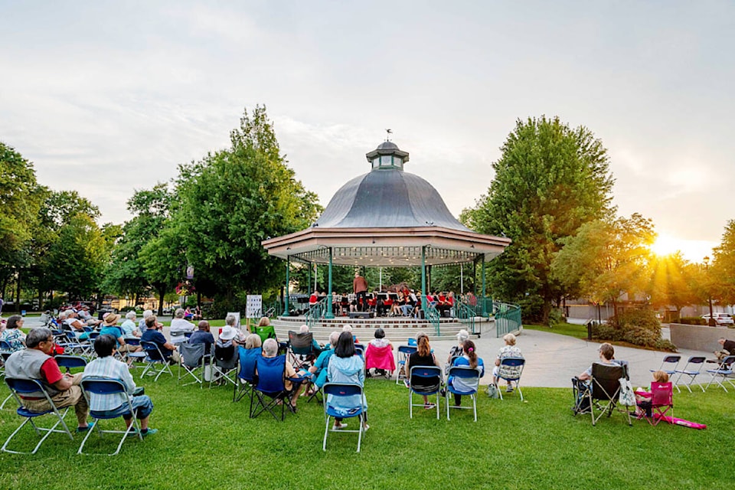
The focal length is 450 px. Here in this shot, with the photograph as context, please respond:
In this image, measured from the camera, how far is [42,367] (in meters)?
4.64

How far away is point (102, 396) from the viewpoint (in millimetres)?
4699

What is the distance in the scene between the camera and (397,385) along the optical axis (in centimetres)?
827

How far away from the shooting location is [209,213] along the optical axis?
25.0 m

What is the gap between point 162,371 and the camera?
8.48 m

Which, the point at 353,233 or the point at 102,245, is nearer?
the point at 353,233

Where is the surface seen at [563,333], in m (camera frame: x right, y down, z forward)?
(9.71, 4.39, 22.39)

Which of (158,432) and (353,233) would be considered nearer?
(158,432)

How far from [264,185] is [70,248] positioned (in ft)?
77.9

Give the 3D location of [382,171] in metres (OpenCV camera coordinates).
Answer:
(0.79, -3.91, 23.88)

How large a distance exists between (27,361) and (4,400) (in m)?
2.92

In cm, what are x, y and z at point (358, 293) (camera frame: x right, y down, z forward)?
(-39, 213, 1977)

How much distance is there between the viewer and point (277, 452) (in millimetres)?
4762

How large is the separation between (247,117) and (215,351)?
79.3ft

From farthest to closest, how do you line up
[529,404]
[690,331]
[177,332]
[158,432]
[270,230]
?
[270,230]
[690,331]
[177,332]
[529,404]
[158,432]

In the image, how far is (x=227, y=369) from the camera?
25.8ft

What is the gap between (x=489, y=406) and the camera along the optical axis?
6.77 metres

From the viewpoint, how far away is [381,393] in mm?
7531

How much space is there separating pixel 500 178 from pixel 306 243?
14964 millimetres

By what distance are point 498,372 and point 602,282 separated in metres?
12.3

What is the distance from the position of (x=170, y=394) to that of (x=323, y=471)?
3942 mm

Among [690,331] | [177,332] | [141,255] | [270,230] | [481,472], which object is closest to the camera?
[481,472]

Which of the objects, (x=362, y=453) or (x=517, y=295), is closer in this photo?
(x=362, y=453)
